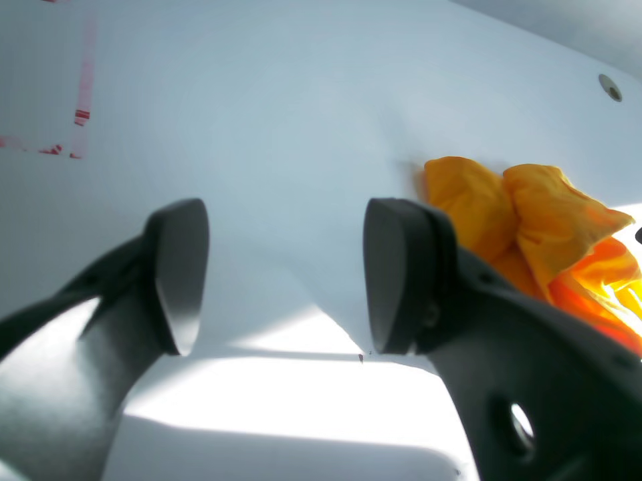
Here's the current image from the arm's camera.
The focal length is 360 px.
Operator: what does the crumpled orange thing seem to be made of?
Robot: soft fabric
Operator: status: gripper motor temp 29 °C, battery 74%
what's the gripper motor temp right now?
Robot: the gripper motor is at 29 °c.
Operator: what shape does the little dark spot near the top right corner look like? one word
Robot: oval
Operator: As seen in the photo, which lies farther from the camera: the spot at pixel (390, 186) or the spot at pixel (158, 454)?
Robot: spot at pixel (390, 186)
Operator: I want to know how far the spot at pixel (38, 181) is from the camera. Answer in cm.
Robot: 24.5
Operator: depth of the T-shirt at (536, 214)
Answer in cm.
Robot: 35.9
Operator: How far into the scene is the spot at pixel (619, 33), counting from the camera (cm)?
Robot: 69.6
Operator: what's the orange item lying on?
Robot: a white flat surface
